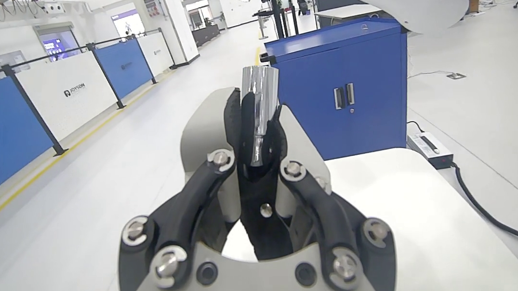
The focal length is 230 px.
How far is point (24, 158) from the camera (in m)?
2.432
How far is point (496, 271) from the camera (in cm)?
29.6
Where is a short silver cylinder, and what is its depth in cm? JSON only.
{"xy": [260, 80], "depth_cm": 11.7}
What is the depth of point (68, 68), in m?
3.158
